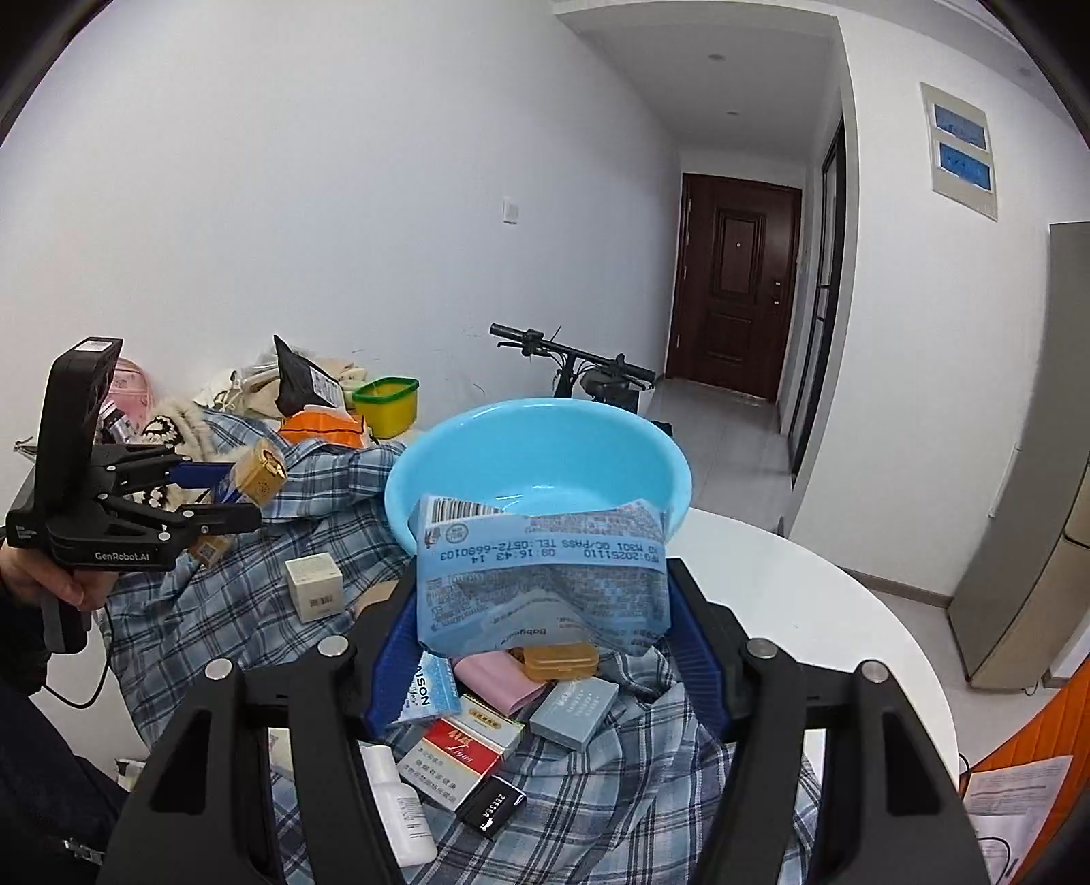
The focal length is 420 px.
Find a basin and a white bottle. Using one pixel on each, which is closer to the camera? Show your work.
Basin: pixel (538, 449), depth ≈ 55.1 cm
White bottle: pixel (398, 797), depth ≈ 18.7 cm
Depths: 18.7 < 55.1
Answer: white bottle
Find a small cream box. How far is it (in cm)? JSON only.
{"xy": [314, 585], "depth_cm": 34.4}
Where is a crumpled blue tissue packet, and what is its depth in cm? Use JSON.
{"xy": [542, 579], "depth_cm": 9.4}
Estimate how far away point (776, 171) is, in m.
2.82
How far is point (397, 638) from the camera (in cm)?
7.8
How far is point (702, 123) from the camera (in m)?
2.40
